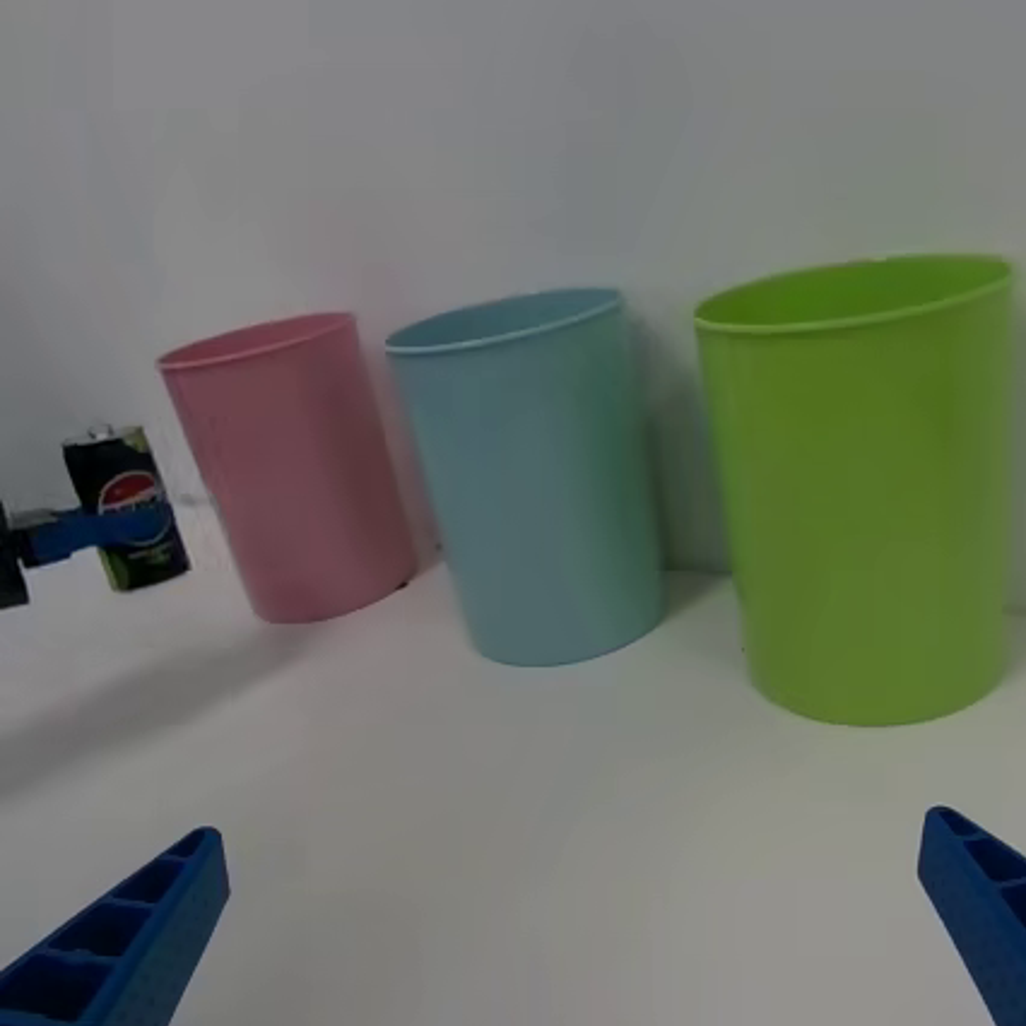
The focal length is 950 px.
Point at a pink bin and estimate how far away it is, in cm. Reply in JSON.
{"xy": [290, 461], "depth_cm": 72.0}
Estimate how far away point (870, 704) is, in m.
0.500
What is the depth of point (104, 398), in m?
1.103
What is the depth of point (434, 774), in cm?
55.3
